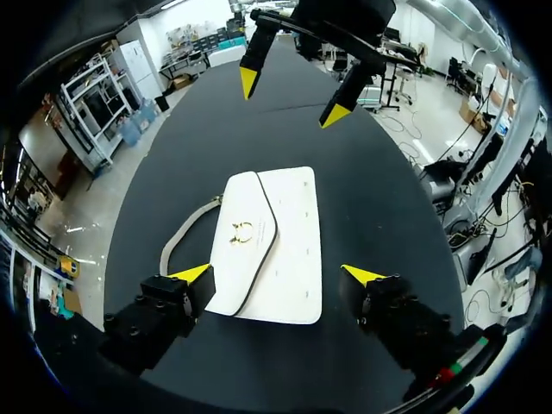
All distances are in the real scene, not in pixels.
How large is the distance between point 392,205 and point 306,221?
0.170 metres

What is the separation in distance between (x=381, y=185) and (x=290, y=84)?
53.2cm

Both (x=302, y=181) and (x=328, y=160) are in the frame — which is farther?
(x=328, y=160)

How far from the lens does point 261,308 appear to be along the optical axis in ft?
0.537

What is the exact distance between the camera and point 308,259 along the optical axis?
0.608 ft

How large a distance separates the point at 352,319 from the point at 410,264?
0.119m

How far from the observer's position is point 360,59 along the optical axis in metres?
0.128

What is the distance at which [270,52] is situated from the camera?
3.626ft

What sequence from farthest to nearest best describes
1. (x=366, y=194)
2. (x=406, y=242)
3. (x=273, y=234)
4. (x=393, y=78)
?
(x=393, y=78)
(x=366, y=194)
(x=406, y=242)
(x=273, y=234)

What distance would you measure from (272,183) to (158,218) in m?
0.254

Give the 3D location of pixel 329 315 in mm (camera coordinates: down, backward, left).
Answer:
(141, -196, -69)

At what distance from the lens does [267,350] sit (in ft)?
0.591

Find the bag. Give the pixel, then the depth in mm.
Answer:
(266, 246), 199 mm

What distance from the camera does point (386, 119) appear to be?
63.84 inches

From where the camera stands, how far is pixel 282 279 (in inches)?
6.97

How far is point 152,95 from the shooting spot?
3.142 meters

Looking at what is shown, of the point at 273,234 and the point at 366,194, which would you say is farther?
the point at 366,194

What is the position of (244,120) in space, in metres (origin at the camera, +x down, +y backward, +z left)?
(-0.235, -0.461, 0.086)
